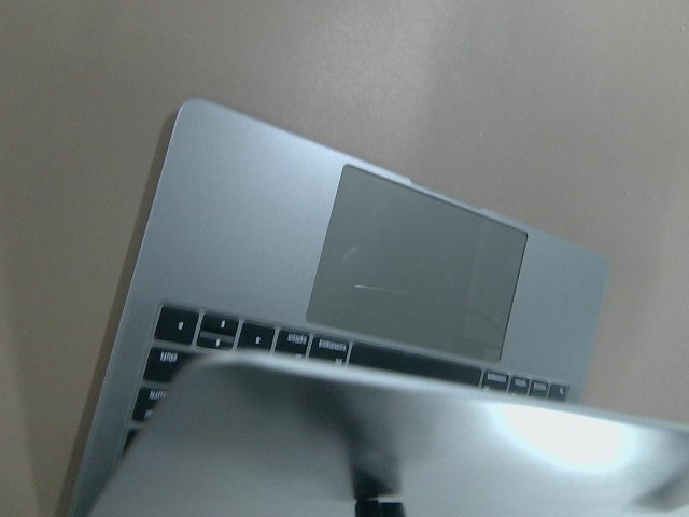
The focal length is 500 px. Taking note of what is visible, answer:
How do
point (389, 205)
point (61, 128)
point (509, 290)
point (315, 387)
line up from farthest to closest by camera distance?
point (509, 290) > point (389, 205) > point (61, 128) > point (315, 387)

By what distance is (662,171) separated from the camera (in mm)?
391

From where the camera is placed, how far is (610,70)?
14.10 inches

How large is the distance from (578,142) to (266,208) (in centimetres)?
23.3

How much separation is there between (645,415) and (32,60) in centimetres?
46.8

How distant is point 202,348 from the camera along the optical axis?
0.774 feet

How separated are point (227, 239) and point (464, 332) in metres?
0.153

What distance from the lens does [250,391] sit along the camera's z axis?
4.74 inches

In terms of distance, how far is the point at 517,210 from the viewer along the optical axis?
32.7 cm

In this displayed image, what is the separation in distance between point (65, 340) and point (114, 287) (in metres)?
0.030

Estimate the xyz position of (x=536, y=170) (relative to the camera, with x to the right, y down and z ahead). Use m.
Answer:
(0.127, -0.060, 0.333)

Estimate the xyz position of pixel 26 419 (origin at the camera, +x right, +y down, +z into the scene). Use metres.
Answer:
(-0.136, 0.068, 0.213)

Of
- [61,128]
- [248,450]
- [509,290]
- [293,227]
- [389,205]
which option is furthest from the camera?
[509,290]

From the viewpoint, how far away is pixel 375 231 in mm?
272

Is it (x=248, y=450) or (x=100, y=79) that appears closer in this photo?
(x=248, y=450)

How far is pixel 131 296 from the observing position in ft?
0.726

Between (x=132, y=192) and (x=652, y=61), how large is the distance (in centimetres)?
38.2

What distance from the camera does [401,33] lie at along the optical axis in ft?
0.923

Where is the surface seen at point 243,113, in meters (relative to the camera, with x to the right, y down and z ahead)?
(-0.050, -0.072, 0.245)

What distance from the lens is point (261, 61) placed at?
248 mm

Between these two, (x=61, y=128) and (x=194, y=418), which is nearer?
(x=194, y=418)

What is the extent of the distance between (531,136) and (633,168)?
10.7cm

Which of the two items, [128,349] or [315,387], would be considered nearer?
[315,387]
